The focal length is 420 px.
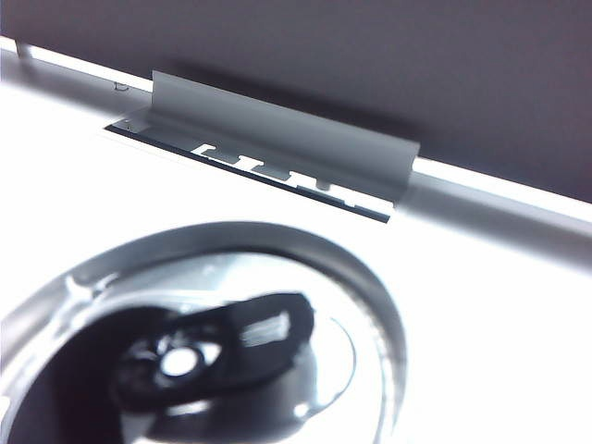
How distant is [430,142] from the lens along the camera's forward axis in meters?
0.474

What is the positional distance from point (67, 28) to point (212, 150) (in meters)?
0.334

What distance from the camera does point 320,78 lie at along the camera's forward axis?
489mm

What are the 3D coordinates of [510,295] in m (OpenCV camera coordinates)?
(0.171, 0.061, 0.347)

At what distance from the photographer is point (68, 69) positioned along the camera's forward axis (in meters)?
0.693

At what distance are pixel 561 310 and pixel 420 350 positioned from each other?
0.136 metres

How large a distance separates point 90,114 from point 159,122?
0.093 meters

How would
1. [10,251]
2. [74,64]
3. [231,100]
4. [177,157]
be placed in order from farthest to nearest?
[74,64]
[231,100]
[177,157]
[10,251]

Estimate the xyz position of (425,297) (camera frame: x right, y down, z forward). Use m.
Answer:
(0.099, 0.061, 0.335)

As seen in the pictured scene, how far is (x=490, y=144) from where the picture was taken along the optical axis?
449mm

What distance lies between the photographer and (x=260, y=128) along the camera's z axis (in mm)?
523

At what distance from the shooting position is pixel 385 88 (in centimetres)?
46.3

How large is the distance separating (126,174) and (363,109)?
27.1 centimetres

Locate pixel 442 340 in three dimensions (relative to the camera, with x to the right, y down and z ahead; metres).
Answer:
(0.100, 0.085, 0.299)

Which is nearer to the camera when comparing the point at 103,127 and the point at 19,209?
the point at 19,209

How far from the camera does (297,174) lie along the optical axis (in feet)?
1.569

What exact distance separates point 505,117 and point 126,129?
0.437 metres

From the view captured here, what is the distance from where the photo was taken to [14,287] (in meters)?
0.300

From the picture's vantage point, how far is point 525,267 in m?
0.382

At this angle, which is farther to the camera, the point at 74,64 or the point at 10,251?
the point at 74,64

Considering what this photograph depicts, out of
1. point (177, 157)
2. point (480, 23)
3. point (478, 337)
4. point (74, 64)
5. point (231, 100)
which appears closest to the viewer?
point (478, 337)

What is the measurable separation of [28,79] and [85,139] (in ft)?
0.798

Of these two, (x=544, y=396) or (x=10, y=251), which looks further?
(x=10, y=251)
